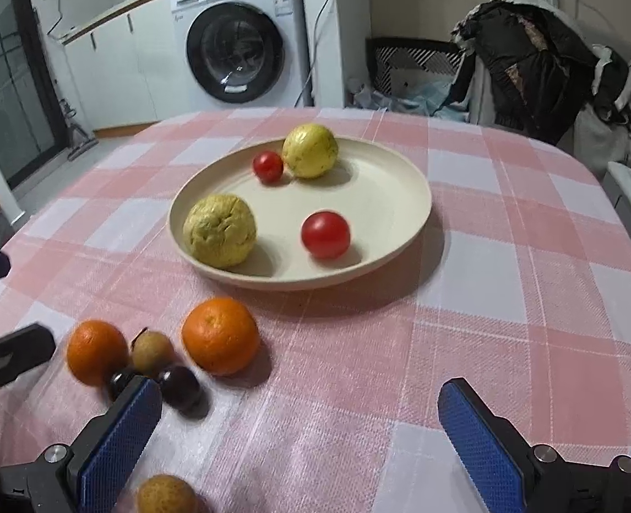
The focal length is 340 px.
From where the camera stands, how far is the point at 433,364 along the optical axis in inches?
6.24

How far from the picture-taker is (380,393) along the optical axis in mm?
150

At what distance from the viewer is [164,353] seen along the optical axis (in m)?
0.154

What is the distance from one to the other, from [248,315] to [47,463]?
0.120 m

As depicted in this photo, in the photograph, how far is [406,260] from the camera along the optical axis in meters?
0.216

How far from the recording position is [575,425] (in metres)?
0.118

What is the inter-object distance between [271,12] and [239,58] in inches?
14.44

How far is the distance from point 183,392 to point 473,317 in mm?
161

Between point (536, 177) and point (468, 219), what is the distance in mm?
139

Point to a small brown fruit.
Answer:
(152, 352)

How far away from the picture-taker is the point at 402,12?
1314mm

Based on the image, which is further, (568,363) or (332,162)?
(332,162)

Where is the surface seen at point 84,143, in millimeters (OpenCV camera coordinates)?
(-1593, -838, 1865)

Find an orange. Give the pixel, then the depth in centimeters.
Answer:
(221, 336), 14.8 centimeters

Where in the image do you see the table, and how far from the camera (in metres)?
[532,293], 0.186 metres

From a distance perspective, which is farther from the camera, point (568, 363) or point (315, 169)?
point (315, 169)

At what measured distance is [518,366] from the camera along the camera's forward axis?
5.93 inches

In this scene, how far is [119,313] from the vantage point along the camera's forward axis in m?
0.201

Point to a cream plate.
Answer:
[400,183]

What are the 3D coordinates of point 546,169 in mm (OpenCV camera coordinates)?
(263, -105, 311)
